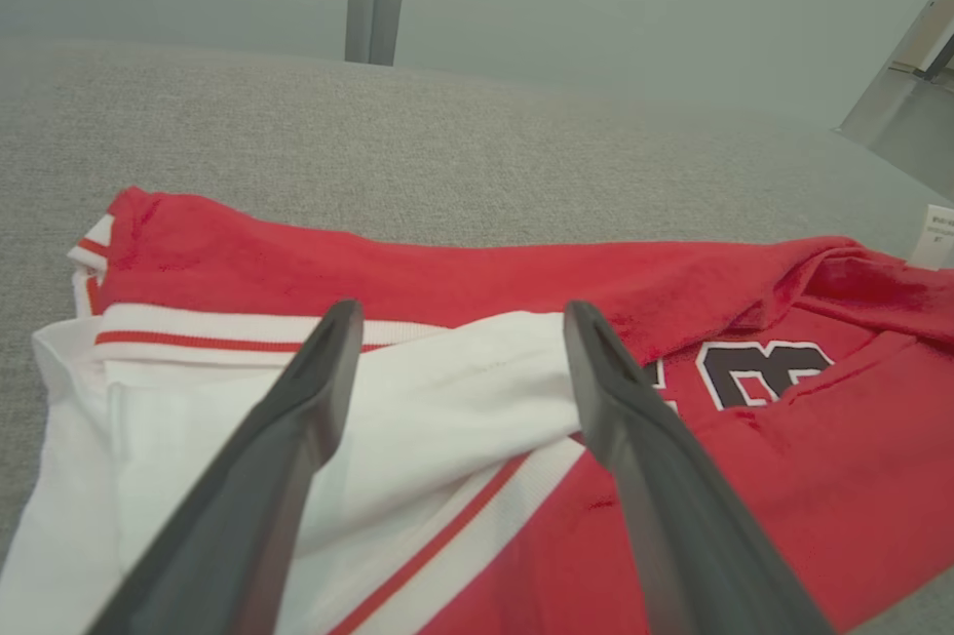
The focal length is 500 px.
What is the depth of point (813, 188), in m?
0.38
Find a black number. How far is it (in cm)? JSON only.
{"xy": [760, 370], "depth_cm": 20.6}
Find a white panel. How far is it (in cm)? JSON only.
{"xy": [449, 396], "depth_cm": 14.2}
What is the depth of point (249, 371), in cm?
14.2
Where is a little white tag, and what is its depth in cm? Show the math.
Position in the image: (939, 235)
Endpoints: (926, 266), (947, 208)
Size in the image = sqrt((947 - 926)^2 + (266 - 208)^2) = 62 px
Real size ≈ 3.0 cm
Distance from the camera = focal length * real size / size in the image = 500 * 3.0 / 62 = 24.2 cm
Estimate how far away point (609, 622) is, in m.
0.13
